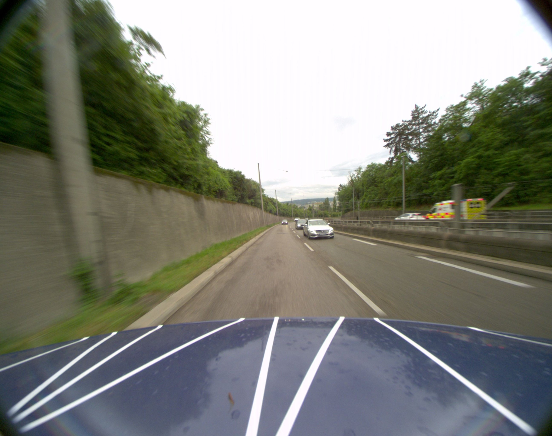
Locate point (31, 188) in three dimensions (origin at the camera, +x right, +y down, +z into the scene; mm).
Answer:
(-3577, -463, 2824)

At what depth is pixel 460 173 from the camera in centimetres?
2563

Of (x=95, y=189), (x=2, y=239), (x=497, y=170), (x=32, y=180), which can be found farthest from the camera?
(x=497, y=170)

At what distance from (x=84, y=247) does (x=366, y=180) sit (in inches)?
2591

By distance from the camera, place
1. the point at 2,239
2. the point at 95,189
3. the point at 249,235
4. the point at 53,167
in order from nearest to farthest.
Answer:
1. the point at 2,239
2. the point at 53,167
3. the point at 95,189
4. the point at 249,235

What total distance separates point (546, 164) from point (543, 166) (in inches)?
12.1

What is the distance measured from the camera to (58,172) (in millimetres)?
3141

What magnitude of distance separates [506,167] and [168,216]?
32.2 metres

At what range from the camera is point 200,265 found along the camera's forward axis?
6.16 meters

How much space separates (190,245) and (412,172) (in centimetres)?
4237

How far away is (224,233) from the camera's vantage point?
11.7 metres

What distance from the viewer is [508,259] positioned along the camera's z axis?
518cm

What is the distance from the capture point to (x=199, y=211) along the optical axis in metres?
8.62

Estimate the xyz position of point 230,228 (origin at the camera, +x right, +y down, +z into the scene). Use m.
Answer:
(-3.17, 0.56, 13.34)

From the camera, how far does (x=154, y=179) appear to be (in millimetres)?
7929

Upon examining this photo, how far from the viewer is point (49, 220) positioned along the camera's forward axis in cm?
298

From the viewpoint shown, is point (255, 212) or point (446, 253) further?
point (255, 212)

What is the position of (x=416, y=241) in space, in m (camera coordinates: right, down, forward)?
(6.11, 0.93, 8.51)

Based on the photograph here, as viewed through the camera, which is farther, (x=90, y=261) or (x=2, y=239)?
(x=90, y=261)

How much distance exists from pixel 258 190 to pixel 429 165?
29362 millimetres

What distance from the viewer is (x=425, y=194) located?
32747 mm

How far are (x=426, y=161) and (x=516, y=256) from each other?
34905 mm

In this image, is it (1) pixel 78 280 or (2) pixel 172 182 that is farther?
(2) pixel 172 182
